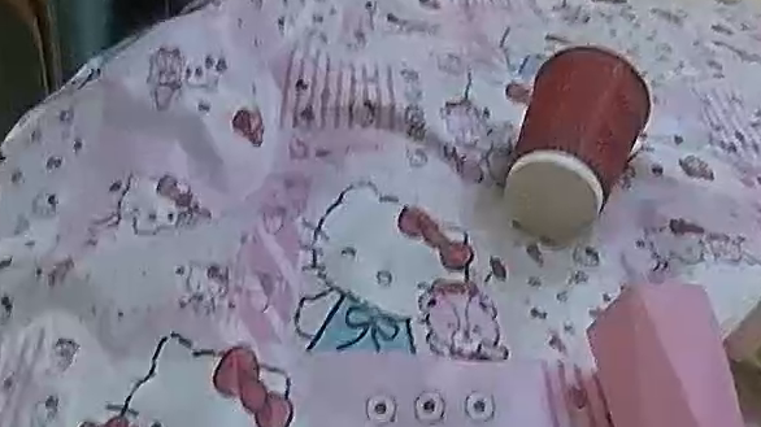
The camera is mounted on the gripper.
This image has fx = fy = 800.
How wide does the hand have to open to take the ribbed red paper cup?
70 mm
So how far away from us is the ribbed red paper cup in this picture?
491 mm
